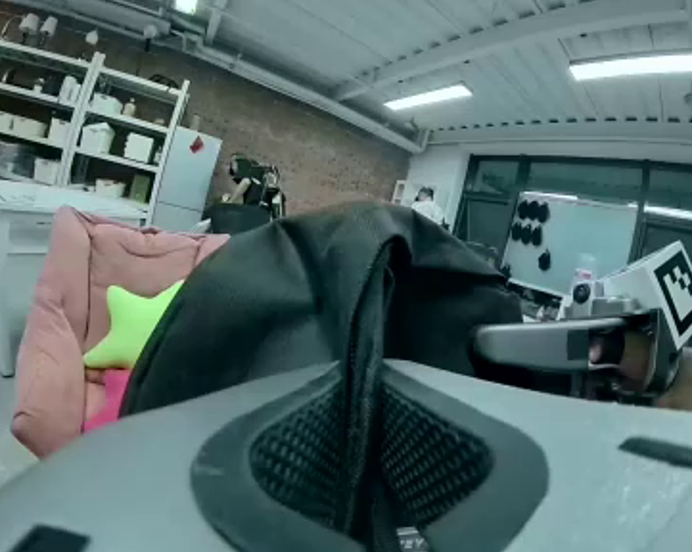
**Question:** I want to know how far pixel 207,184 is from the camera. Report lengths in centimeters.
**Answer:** 310.2

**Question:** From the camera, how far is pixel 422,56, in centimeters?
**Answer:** 243.5

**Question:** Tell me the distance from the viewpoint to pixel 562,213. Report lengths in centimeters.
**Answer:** 336.5

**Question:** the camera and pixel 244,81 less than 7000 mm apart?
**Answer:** yes

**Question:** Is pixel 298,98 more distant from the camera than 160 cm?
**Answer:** yes

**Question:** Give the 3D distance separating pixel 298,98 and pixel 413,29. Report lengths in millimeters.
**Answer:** 2201

